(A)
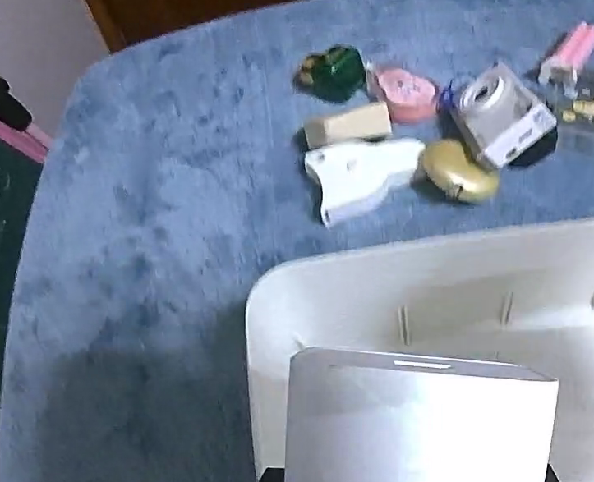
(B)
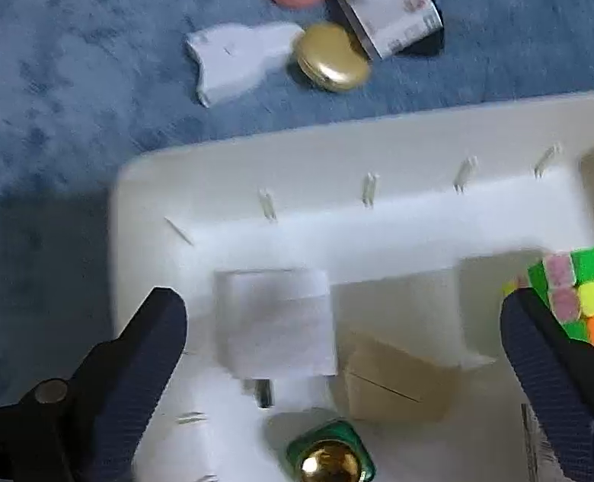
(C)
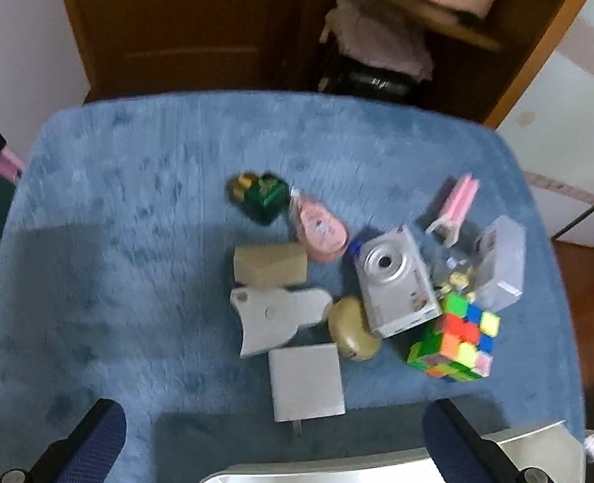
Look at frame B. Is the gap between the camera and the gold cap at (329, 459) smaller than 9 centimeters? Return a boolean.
False
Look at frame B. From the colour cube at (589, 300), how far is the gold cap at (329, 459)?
14.5 centimeters
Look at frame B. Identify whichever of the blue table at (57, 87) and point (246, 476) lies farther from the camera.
The blue table at (57, 87)
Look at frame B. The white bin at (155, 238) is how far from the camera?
23.6 centimeters
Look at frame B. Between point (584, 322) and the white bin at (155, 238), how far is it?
21.9 centimeters
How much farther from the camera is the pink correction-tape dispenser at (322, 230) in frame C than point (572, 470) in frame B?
22.2 centimeters
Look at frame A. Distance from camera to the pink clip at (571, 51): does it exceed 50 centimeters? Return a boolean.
False
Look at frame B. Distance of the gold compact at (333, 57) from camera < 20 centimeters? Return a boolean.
False
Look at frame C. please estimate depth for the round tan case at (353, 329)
25.6 centimeters
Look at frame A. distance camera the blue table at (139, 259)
34.8 centimeters
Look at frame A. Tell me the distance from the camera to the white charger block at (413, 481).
7.9 centimeters
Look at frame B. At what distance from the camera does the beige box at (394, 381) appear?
22.4 centimeters
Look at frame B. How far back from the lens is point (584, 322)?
19.5 centimeters
